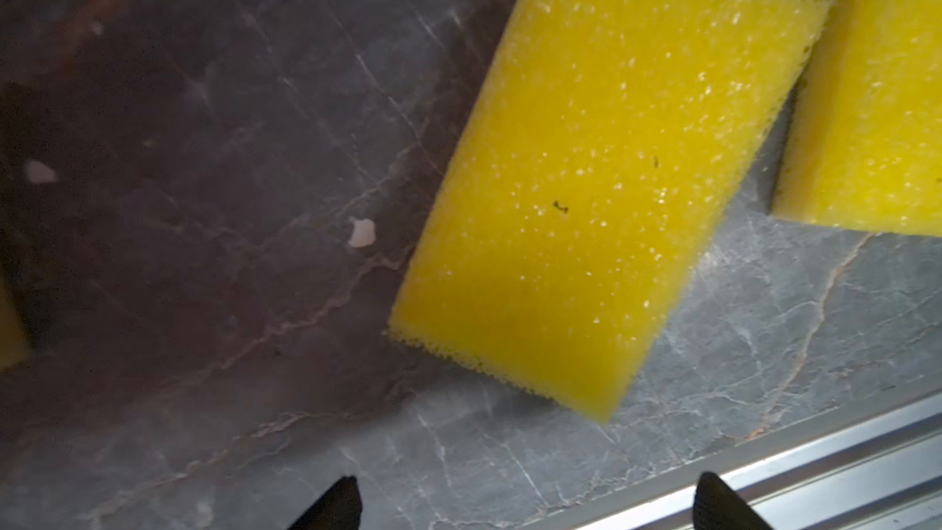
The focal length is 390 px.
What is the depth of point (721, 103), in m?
0.096
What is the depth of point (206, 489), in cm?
12.6
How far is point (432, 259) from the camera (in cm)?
9.5
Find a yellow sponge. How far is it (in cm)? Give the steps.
Pixel: (664, 29)
Opposite edges: (478, 98), (727, 200)
Span in pixels = √((727 − 478)² + (200 − 98)²) = 269 px
Actual span ≈ 6.7 cm
Depth = focal length × actual span / span in pixels = 390 × 6.7 / 269 = 9.7 cm
